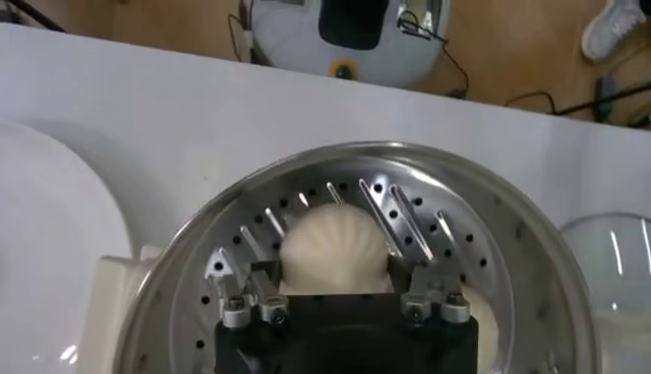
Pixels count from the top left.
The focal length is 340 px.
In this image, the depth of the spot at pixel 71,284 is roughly 37.3 centimeters.
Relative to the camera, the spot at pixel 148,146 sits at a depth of 38.7 centimeters.
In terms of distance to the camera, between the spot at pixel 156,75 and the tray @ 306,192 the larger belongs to the spot at pixel 156,75.
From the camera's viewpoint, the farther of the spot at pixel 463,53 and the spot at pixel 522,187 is the spot at pixel 463,53.
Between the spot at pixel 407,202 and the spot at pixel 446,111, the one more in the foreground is the spot at pixel 407,202.
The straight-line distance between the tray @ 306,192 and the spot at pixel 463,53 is 122.5 centimeters.
